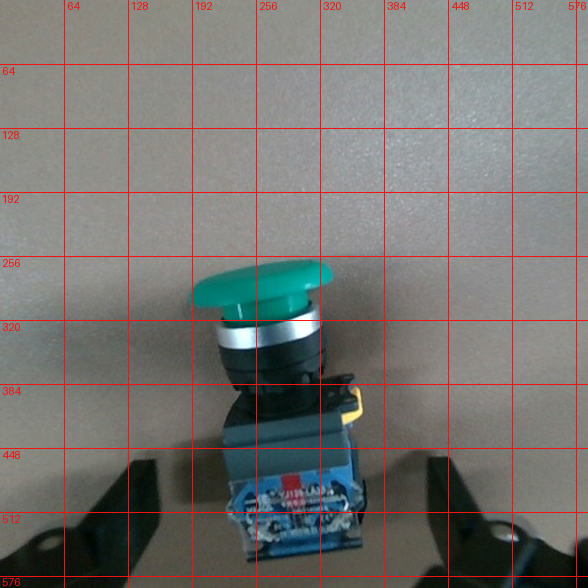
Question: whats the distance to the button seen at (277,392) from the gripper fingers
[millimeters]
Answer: I estimate 50 mm.

